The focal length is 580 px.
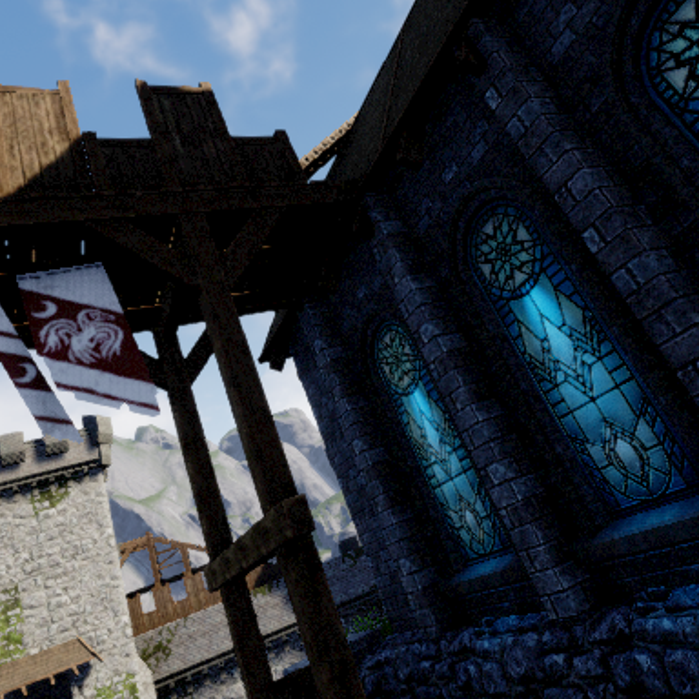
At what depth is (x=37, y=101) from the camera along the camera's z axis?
735 centimetres

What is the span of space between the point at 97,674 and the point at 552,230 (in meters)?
36.6

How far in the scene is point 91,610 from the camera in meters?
34.5

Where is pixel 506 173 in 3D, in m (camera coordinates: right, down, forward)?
(1.85, -2.11, 6.83)

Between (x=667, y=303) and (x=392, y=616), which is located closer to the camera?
(x=667, y=303)

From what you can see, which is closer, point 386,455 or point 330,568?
point 386,455

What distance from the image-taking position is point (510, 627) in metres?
8.12

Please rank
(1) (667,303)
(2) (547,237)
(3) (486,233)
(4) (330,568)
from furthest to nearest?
(4) (330,568)
(3) (486,233)
(2) (547,237)
(1) (667,303)

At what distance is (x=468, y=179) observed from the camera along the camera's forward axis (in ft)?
24.2

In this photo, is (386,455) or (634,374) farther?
(386,455)

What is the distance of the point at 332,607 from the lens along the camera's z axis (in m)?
6.02

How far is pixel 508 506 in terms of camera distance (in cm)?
737

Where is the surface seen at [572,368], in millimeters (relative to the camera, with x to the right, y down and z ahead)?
(2448, 153, 6772)

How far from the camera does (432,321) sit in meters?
7.98

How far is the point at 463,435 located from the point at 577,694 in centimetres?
282

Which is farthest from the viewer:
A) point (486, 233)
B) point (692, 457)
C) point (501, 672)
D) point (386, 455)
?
point (386, 455)

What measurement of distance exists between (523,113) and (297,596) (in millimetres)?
5315

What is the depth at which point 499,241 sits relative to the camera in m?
7.25

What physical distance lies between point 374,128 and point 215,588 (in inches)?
290

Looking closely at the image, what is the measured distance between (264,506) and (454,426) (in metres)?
3.38

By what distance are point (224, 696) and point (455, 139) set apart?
38.4 meters

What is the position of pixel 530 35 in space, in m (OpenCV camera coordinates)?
(1.97, -3.45, 6.13)

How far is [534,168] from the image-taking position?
597 centimetres
